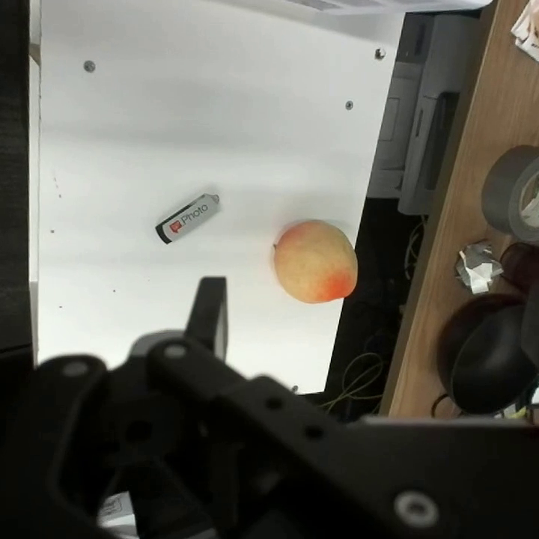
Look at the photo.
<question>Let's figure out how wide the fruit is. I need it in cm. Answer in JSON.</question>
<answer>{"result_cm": 7}</answer>
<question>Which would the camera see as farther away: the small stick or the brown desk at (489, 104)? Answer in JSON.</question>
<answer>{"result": "brown desk"}</answer>
